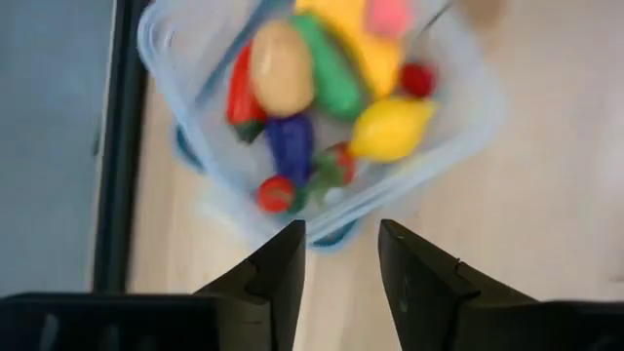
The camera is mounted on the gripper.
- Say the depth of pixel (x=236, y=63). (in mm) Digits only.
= 216
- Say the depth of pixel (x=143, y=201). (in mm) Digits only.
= 259
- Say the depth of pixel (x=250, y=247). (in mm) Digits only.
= 258
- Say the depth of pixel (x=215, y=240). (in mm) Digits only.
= 258
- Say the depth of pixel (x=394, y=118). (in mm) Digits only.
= 197
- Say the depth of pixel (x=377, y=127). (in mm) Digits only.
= 199
